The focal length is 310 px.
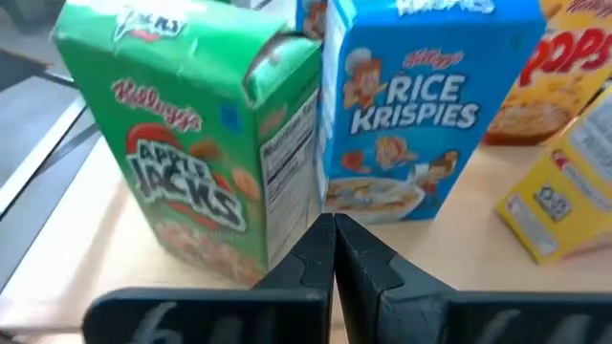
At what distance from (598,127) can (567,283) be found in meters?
0.092

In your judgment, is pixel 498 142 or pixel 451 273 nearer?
pixel 451 273

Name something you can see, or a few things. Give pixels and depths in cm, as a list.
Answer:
- green box (191,152): 9.8 cm
- blue box (411,105): 12.7 cm

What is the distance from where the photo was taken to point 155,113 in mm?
92

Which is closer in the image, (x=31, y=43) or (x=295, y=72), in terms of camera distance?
(x=295, y=72)

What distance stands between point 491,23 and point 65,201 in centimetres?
24.6

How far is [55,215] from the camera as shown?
0.189 m

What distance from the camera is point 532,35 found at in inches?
4.35

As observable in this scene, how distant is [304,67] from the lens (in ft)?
0.299

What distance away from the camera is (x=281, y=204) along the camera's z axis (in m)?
0.118

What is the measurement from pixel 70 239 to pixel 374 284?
0.193 meters

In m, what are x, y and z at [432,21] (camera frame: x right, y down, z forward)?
(0.042, -0.052, 0.104)

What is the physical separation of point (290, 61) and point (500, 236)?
17.6cm

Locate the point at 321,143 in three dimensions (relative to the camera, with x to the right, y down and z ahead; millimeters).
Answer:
(7, -16, 164)

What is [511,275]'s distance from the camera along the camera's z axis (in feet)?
0.569

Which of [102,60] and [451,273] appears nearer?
[102,60]

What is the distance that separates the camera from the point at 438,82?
12.1cm

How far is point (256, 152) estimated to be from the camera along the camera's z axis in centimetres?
8.8
